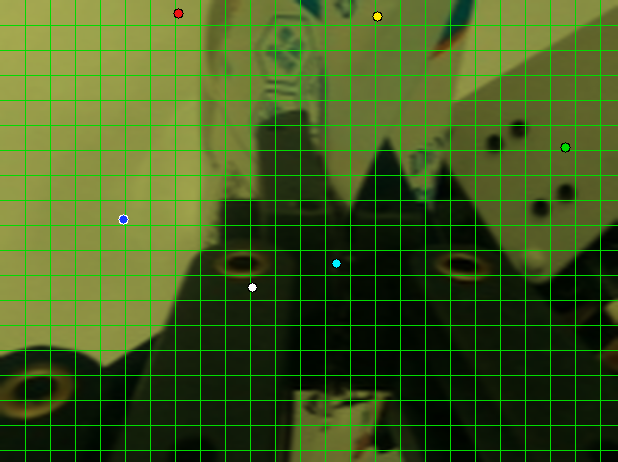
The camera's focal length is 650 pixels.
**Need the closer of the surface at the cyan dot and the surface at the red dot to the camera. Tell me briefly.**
Closer: the surface at the cyan dot

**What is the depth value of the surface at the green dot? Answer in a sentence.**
It's about 16.0 cm away.

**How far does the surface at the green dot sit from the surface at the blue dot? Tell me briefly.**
About 21.1 cm, straight-line.

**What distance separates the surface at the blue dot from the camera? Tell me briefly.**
Roughly 30.7 cm from the viewpoint.

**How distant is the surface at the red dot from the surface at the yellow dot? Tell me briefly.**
About 32.1 cm, straight-line.

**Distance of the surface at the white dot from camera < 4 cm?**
no

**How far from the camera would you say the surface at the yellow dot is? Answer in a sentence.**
It's about 8.8 cm away.

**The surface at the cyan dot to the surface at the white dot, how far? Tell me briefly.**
1.9 cm or so.

